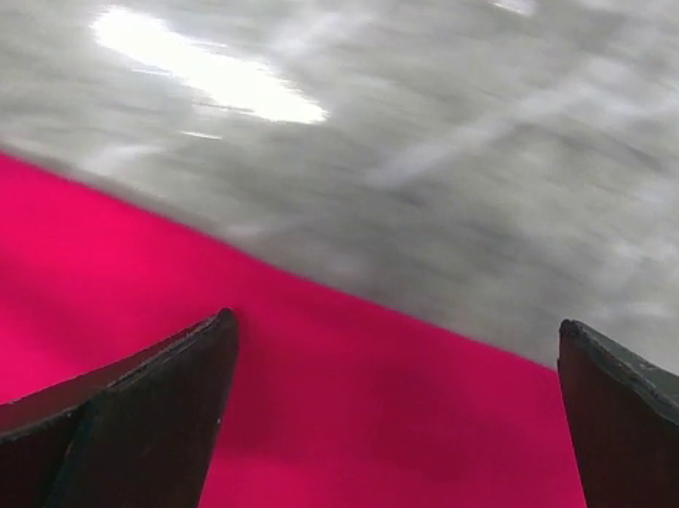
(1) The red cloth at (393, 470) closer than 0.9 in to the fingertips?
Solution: no
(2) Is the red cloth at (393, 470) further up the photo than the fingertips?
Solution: no
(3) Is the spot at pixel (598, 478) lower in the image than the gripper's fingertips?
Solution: yes
